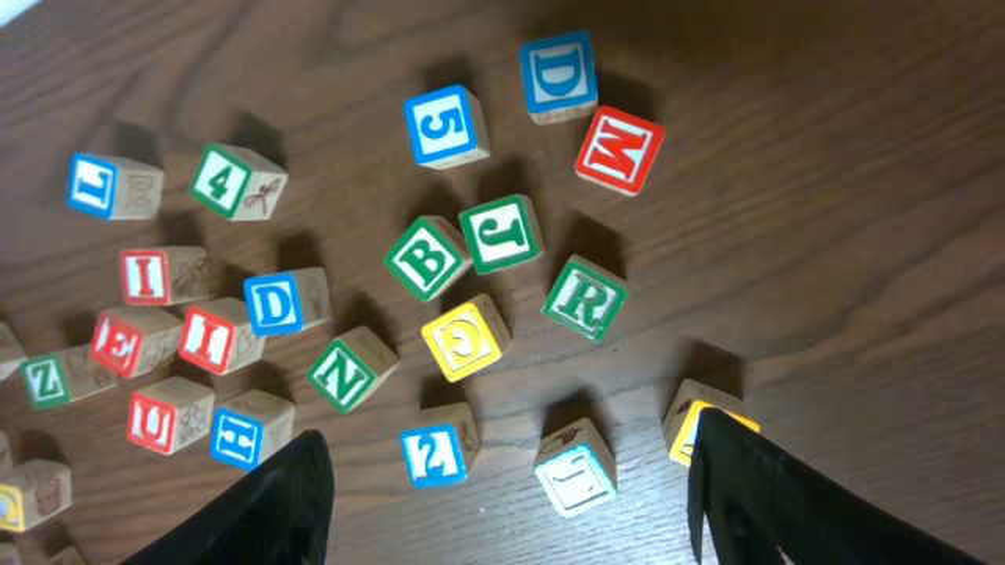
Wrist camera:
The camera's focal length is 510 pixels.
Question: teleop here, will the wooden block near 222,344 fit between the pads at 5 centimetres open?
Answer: Yes.

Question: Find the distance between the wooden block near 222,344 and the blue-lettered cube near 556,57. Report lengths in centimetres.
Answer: Around 21.9 centimetres.

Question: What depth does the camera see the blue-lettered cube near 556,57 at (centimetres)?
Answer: Around 21.7 centimetres.

